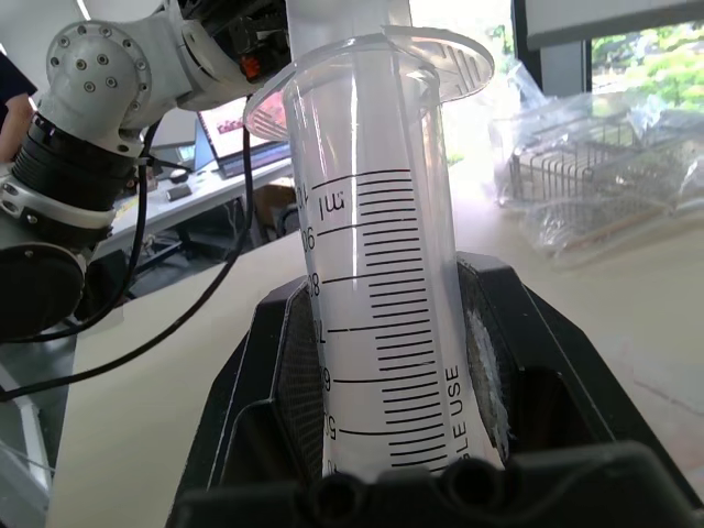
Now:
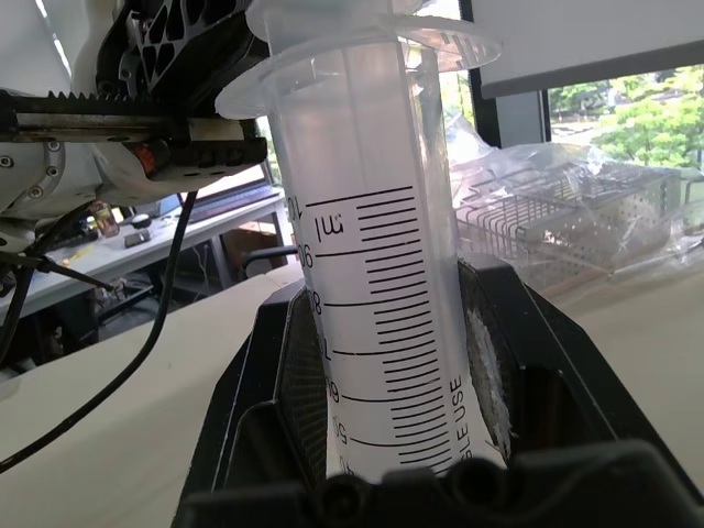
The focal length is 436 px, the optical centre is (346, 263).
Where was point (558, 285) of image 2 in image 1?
[622, 220]
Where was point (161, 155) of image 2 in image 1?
hidden
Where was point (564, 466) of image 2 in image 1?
on the gripper
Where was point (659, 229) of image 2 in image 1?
out of view
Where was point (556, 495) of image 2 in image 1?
on the gripper
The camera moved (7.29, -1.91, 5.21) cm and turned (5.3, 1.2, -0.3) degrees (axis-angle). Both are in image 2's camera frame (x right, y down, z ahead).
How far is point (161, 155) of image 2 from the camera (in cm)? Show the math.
Same point in image 1: hidden, so can't triangulate
Estimated depth ~ 12.3 cm
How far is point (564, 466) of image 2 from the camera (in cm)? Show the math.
Same point in image 1: it moves with the camera, so can't triangulate
Estimated depth ~ 5.7 cm
